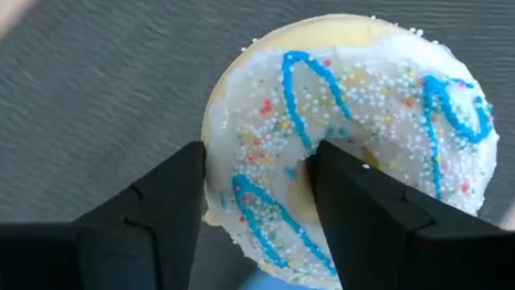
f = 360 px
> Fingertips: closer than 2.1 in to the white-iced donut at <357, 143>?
Yes
